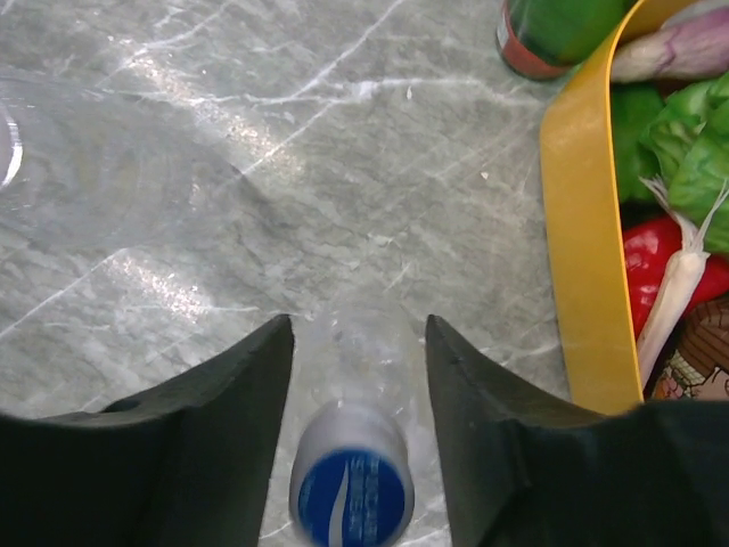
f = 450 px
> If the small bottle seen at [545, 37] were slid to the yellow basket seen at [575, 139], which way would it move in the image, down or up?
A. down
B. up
A. down
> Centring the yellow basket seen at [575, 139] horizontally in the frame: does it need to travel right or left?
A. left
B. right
A. left
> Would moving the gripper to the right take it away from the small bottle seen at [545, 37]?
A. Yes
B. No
B. No
